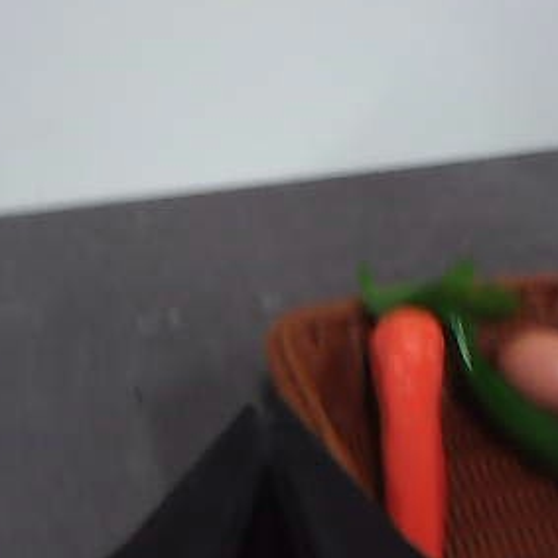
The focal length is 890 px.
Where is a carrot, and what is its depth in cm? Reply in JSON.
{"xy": [407, 342], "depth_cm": 43.6}
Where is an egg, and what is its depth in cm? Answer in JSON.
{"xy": [549, 365], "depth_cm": 45.3}
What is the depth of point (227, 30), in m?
0.719
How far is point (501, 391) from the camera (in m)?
0.448
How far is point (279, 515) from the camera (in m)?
0.108
